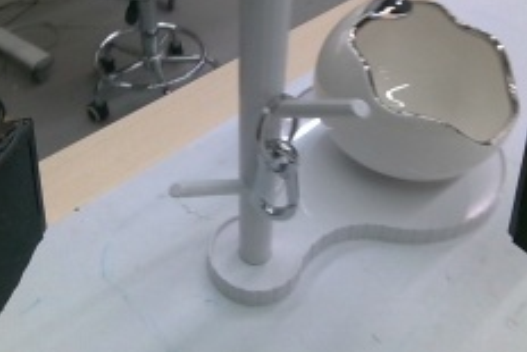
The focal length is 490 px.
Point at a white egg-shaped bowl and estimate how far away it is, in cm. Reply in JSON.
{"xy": [410, 62], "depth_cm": 37.1}
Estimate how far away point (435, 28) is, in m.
0.362
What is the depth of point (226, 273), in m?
0.292
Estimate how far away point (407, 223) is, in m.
0.321
